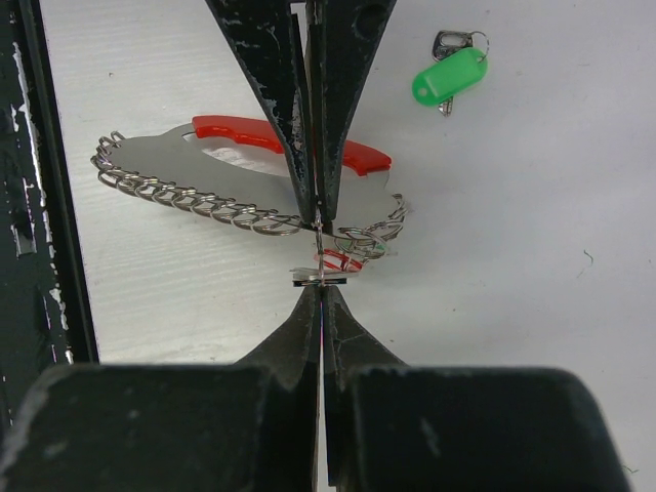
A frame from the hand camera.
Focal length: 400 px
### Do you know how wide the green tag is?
0.8 in.

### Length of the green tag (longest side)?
2.0 in.

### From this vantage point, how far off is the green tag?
9.3 in.

